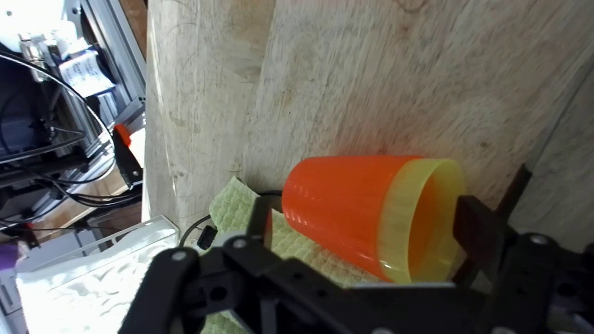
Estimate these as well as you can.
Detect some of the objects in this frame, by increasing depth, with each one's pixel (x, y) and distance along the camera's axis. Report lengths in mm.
light green cloth: [230, 211], 319 mm
clear plastic container: [93, 293], 385 mm
white paper label: [83, 73], 477 mm

